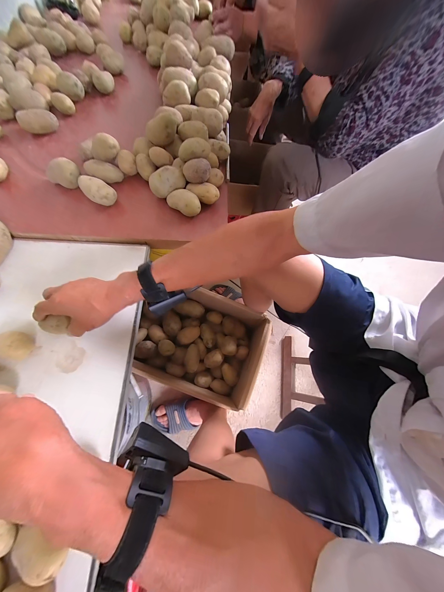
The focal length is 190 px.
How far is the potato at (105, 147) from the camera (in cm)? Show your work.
Edges: (105, 133), (105, 162)
Actual size ≈ 6.9 cm
Size in pixels = 162 - 133 = 29 px
Distance from the camera = focal length × actual size / size in pixels = 190 × 6.9 / 29 = 45.2 cm
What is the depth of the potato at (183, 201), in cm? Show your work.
Edges: (169, 193), (200, 211)
Actual size ≈ 8.6 cm
Size in pixels = √((200 - 169)² + (211 - 193)²) = 36 px
Distance from the camera = focal length × actual size / size in pixels = 190 × 8.6 / 36 = 45.4 cm
